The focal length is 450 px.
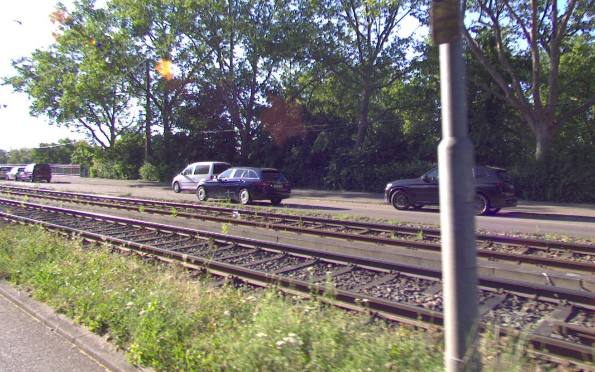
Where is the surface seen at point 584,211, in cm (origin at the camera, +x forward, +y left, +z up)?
(1564, -1037, -91)

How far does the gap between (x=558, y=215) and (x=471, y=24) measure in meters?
15.5

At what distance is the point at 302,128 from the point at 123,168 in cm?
2356

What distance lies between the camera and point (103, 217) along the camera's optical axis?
13.5 metres

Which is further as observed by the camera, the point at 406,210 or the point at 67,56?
the point at 67,56

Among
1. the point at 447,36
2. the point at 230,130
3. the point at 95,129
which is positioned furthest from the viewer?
the point at 95,129

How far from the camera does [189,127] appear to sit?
34784 mm

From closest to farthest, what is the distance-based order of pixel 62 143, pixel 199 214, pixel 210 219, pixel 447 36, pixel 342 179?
pixel 447 36 < pixel 210 219 < pixel 199 214 < pixel 342 179 < pixel 62 143

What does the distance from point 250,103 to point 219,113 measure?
6.37m

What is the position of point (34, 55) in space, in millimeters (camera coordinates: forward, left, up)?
(45446, 25477, 12425)

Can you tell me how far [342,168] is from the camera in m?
26.2

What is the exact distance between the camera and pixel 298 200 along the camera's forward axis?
641 inches

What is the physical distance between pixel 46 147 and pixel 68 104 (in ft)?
135

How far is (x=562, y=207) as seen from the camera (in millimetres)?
16912

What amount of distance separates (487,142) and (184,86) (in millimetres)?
32964

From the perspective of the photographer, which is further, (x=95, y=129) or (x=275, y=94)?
(x=95, y=129)

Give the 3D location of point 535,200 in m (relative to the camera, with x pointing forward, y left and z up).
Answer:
(18.56, -10.12, -0.61)

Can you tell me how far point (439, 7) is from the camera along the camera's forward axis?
2.05 m

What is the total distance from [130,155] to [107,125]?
21.8 ft

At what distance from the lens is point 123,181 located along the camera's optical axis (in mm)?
45328

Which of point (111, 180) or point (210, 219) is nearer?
point (210, 219)

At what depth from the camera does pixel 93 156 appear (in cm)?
5215

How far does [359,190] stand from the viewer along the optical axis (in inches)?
992
